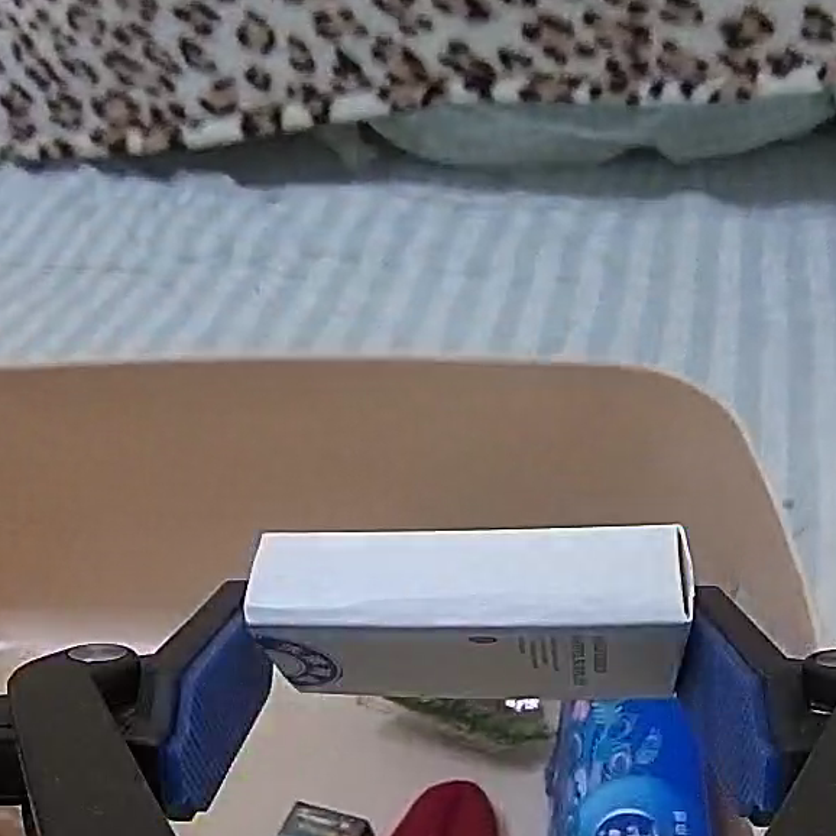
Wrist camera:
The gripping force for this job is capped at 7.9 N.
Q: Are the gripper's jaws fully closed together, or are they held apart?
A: Held apart, around a box
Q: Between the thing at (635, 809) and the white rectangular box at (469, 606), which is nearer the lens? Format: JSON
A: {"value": "white rectangular box"}
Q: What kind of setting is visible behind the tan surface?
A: Behind it is a pale blue and white striped fabric with a leopard-print cloth beyond.
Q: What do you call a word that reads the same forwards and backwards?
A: A palindrome
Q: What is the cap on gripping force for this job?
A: 7.9 N
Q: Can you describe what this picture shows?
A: A gripper with blue pads holds a white box above a few other items, with striped and leopard-print fabrics in the background.
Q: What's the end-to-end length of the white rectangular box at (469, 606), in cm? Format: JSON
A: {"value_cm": 5.1}
